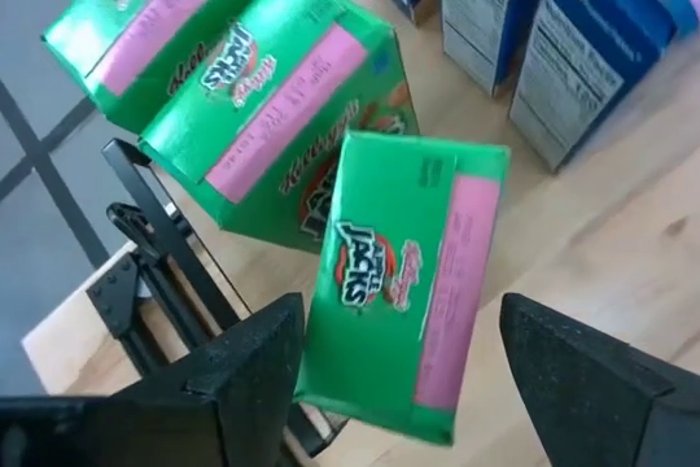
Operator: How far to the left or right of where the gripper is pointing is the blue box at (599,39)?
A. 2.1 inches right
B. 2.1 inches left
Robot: A. 2.1 inches right
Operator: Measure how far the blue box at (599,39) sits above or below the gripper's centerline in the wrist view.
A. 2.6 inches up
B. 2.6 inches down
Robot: A. 2.6 inches up
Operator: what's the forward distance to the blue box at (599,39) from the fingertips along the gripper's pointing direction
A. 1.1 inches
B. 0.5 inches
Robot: A. 1.1 inches
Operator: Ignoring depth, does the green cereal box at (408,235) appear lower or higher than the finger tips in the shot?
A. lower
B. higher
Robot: B. higher
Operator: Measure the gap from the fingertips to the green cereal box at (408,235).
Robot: 0.8 inches.
